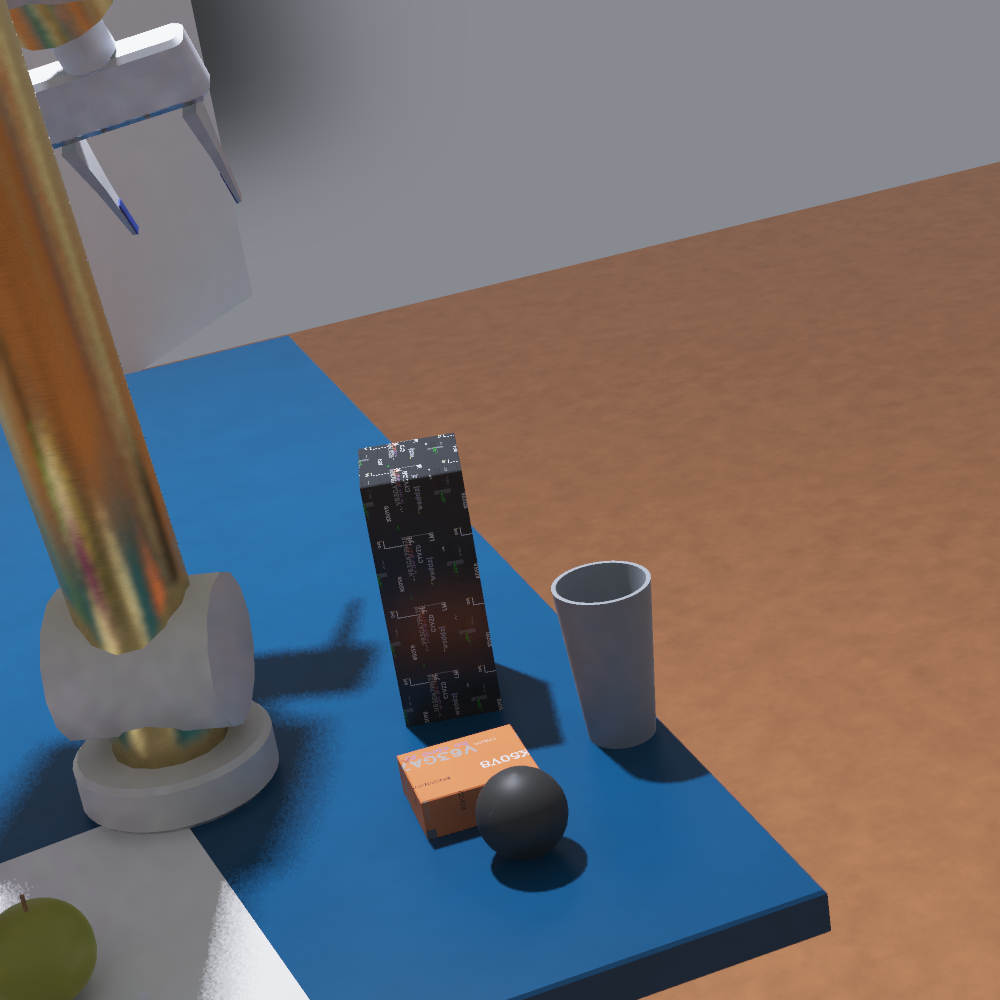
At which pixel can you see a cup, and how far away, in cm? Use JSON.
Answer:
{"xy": [610, 648], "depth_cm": 118.9}

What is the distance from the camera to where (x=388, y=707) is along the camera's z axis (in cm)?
133.0

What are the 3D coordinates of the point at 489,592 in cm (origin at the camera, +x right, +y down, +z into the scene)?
(-0.9, 7.5, 148.6)

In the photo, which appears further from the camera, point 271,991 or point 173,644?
point 173,644

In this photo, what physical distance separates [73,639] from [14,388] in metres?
0.192

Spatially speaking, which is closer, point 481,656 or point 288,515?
point 481,656

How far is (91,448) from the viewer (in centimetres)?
110.8

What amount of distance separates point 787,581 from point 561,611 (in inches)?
95.67

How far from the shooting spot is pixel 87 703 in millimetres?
1195

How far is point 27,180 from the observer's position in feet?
3.362

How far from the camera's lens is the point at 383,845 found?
1.159 metres

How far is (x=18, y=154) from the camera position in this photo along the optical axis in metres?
1.016

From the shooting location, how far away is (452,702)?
1.293 metres

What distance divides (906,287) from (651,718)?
13.704 ft

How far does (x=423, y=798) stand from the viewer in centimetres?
115.0

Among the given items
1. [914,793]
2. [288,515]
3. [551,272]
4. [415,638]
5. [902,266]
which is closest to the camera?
[415,638]

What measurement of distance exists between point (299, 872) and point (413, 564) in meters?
0.227

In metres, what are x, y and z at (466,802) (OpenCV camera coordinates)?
(-0.021, 0.190, 1.155)

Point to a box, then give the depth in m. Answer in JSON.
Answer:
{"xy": [457, 777], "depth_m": 1.167}
